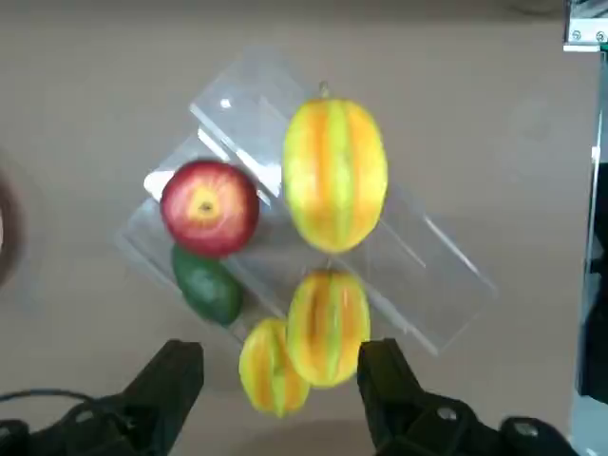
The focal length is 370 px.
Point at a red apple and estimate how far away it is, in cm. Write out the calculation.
Position in the image: (210, 206)
Opposite edges: (162, 196), (256, 220)
Apparent size = sqrt((256 - 162)^2 + (220 - 196)^2) = 97 px
Actual size: about 7.3 cm
Depth = focal length * actual size / apparent size = 370 * 7.3 / 97 = 27.8 cm
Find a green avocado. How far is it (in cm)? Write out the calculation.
Position in the image: (210, 289)
Opposite edges: (172, 251), (237, 317)
Apparent size = sqrt((237 - 172)^2 + (317 - 251)^2) = 93 px
Actual size: about 9.3 cm
Depth = focal length * actual size / apparent size = 370 * 9.3 / 93 = 37.0 cm
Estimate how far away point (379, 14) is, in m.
0.419
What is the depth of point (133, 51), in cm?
40.3
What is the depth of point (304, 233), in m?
0.252
